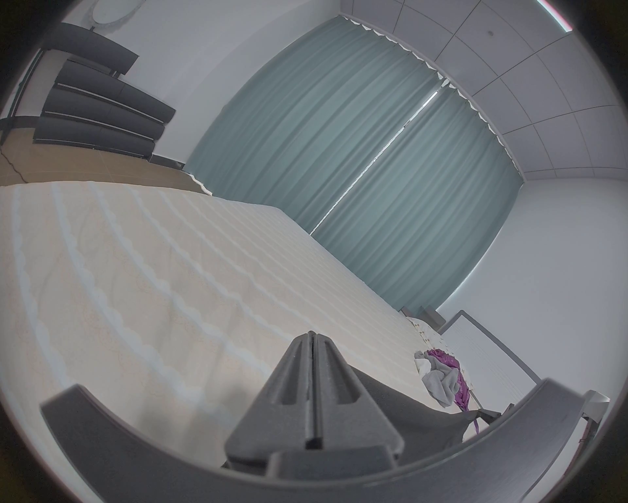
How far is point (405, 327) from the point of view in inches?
38.92

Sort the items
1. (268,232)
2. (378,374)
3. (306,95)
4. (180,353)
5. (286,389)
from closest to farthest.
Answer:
(286,389) < (180,353) < (378,374) < (268,232) < (306,95)

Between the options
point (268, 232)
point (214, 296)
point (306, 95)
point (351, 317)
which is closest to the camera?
point (214, 296)

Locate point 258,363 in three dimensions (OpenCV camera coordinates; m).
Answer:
(-0.070, 0.142, 0.186)

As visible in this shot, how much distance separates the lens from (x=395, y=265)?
1.622 metres

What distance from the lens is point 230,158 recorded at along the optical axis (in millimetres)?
1552

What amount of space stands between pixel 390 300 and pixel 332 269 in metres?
1.148

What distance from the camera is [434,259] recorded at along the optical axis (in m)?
1.596

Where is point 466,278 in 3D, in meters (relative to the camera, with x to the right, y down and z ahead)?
(1.817, 0.317, 1.577)

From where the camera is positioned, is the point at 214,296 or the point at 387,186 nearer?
the point at 214,296

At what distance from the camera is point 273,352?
0.219m

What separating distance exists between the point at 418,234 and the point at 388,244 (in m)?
0.353

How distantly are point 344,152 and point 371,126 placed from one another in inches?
15.49

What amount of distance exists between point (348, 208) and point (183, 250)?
1.476 meters

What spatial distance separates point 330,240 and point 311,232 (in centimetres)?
19.2

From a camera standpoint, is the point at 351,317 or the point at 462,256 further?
the point at 462,256

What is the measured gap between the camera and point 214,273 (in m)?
0.261

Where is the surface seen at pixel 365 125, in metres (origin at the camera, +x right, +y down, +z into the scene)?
(0.510, -1.228, 1.376)

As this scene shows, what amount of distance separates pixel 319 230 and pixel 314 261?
0.860 m

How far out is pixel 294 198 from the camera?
1.564 m

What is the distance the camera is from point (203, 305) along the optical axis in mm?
198

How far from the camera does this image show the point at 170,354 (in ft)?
0.389

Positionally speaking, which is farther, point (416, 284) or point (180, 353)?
point (416, 284)
